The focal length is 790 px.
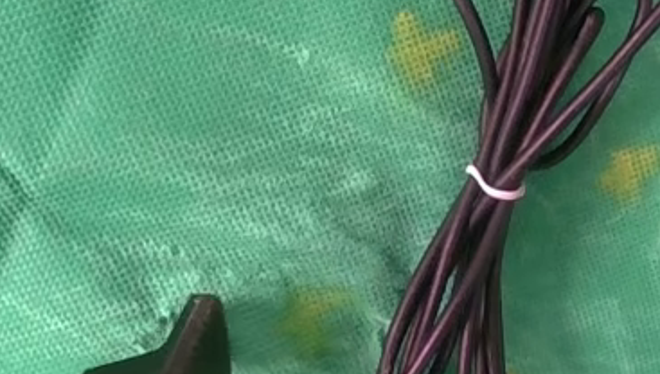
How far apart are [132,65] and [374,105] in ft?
0.15

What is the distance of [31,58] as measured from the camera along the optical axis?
15.1cm

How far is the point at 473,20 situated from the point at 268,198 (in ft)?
0.17

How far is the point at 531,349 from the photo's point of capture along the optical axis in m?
0.18

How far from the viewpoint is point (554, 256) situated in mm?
173

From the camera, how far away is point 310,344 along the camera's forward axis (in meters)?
0.17

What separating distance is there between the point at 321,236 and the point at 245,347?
30 mm

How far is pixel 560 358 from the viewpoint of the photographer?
179 mm

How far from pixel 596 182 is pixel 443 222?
36 millimetres

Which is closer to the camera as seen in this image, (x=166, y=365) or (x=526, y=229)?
(x=166, y=365)

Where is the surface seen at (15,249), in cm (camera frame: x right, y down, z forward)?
(-6.1, 1.2, 15.8)

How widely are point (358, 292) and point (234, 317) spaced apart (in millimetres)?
27

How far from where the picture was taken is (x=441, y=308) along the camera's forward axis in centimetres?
16.2

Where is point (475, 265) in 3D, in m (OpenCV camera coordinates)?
(0.029, 0.015, 0.153)

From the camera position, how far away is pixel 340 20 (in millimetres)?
156

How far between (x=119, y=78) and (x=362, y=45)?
0.152 ft

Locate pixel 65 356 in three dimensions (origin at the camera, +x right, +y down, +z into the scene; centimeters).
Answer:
(-5.4, 3.5, 16.5)

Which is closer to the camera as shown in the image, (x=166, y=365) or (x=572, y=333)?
(x=166, y=365)

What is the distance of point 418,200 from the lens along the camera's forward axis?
0.17m

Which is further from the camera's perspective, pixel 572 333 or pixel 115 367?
pixel 572 333

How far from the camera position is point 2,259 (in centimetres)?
15.9
